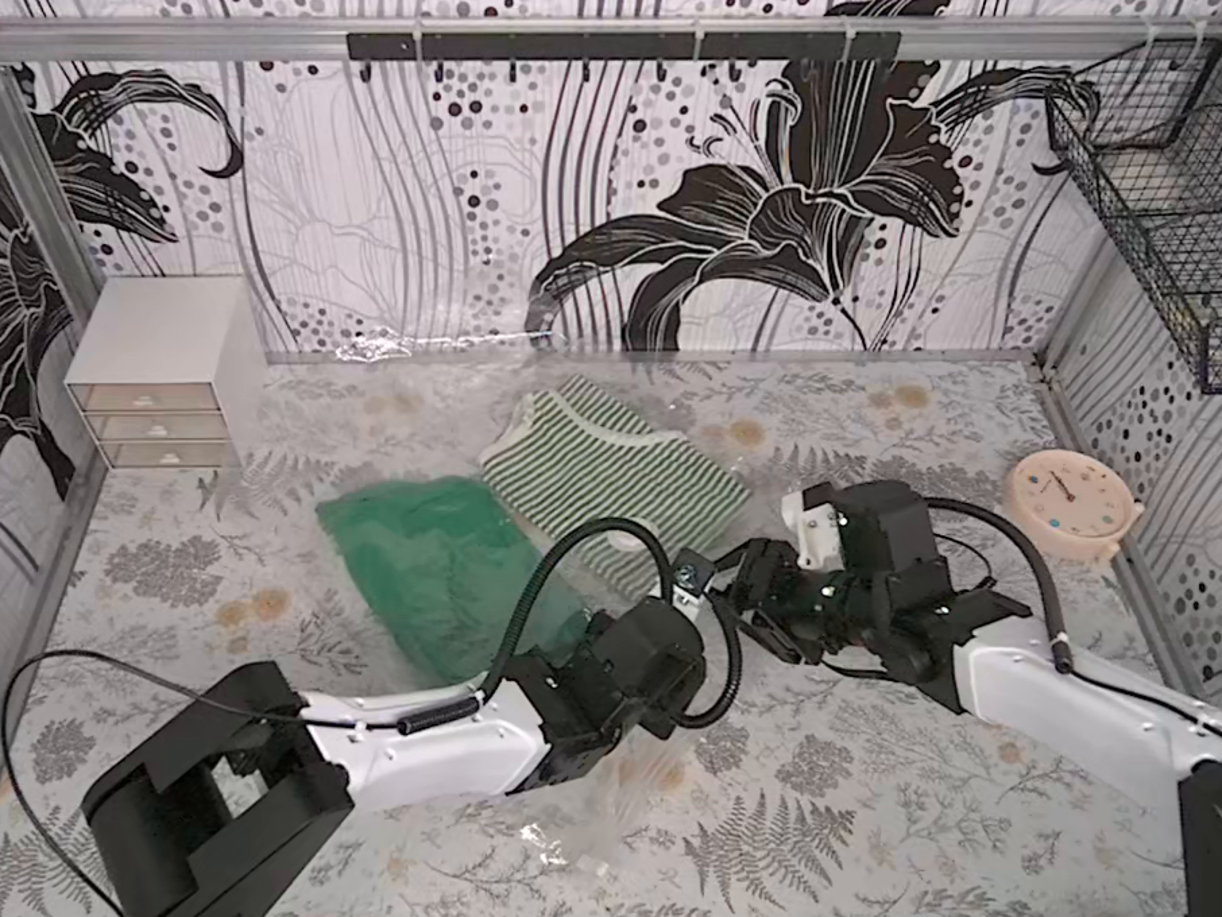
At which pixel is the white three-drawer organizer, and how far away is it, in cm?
(165, 371), 102.5 cm
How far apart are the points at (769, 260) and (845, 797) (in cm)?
60.1
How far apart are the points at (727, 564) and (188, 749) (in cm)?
48.5
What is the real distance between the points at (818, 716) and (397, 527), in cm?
45.9
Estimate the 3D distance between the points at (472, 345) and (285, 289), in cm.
24.0
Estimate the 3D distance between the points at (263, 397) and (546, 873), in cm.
64.7
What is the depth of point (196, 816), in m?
0.487
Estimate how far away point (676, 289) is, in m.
1.209
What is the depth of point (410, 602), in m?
0.994
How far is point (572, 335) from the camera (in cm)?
125.4
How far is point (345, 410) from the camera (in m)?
1.181
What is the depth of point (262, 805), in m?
0.461
